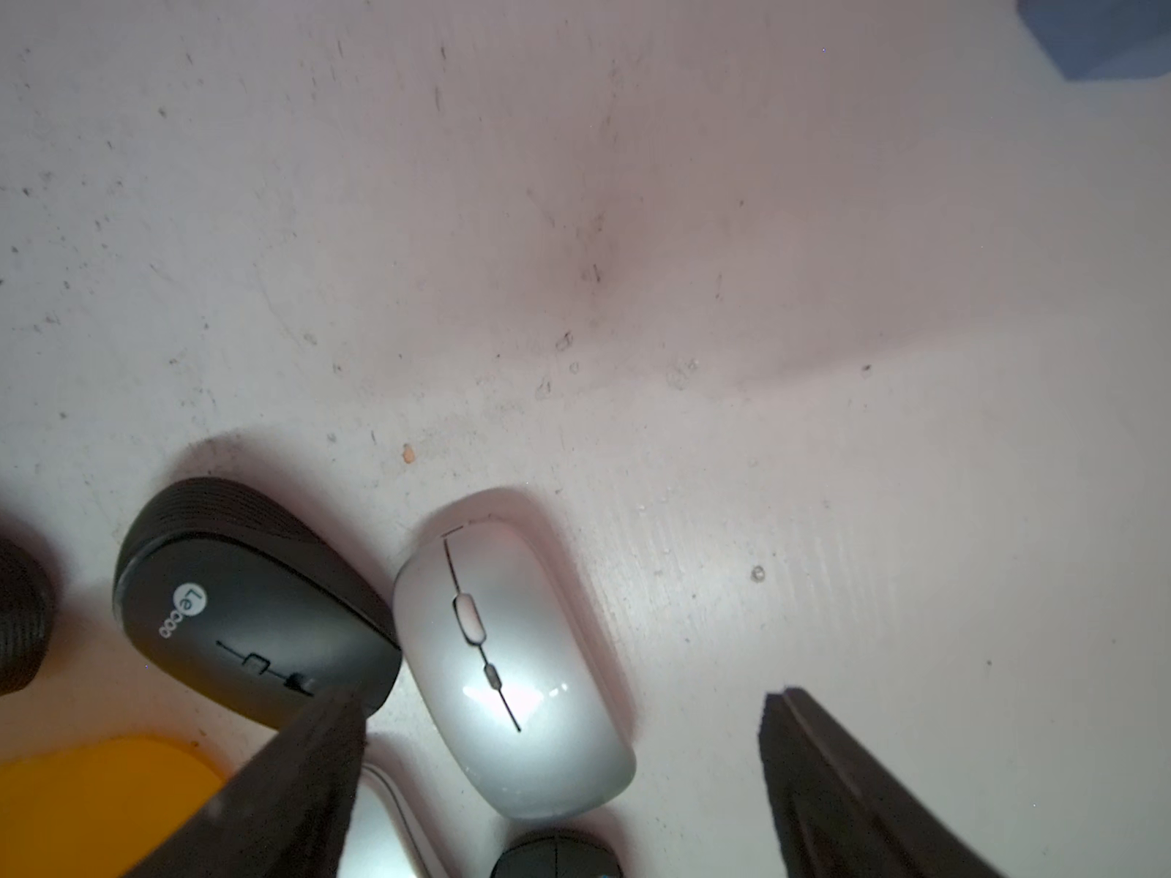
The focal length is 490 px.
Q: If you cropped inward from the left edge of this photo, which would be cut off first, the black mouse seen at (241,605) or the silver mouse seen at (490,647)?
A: the black mouse
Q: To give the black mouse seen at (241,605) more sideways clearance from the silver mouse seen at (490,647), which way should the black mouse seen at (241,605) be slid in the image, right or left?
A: left
